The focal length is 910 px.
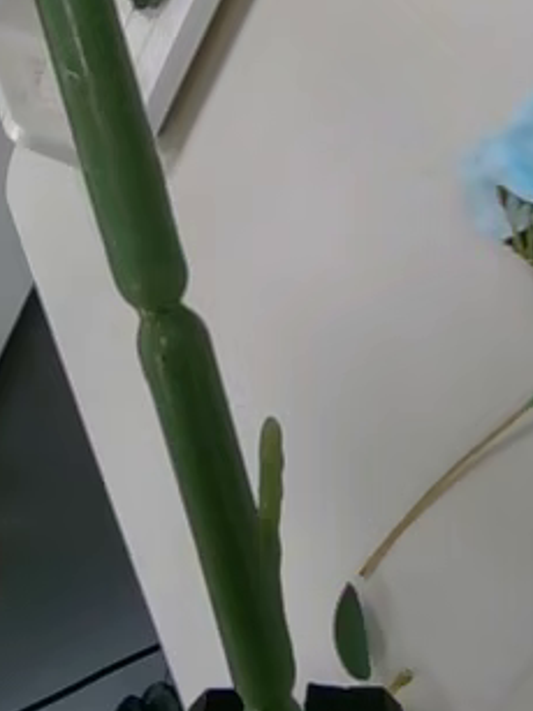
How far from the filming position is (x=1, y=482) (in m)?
3.09

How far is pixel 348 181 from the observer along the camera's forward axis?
1.788ft

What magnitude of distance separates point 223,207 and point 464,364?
0.28 metres

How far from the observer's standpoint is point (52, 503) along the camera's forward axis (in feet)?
8.92

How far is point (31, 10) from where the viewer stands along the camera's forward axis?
87.2cm

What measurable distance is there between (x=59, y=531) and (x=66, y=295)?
1875mm

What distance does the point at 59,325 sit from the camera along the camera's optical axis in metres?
0.89

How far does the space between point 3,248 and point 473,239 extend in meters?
2.67

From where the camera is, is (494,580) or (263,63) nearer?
(494,580)

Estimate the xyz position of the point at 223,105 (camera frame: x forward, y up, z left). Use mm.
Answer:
(690, 194, 33)

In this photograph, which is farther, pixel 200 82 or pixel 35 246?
pixel 35 246

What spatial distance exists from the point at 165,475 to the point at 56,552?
2073 millimetres

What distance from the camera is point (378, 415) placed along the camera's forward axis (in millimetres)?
496

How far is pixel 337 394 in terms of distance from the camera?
52.8 cm

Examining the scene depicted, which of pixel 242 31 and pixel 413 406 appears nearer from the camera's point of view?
pixel 413 406

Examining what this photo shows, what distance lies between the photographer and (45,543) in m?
2.70

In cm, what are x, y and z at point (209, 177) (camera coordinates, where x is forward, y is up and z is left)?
(69.0, 13.7, 4.4)

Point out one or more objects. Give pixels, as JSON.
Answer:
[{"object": "rose", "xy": [117, 144]}]
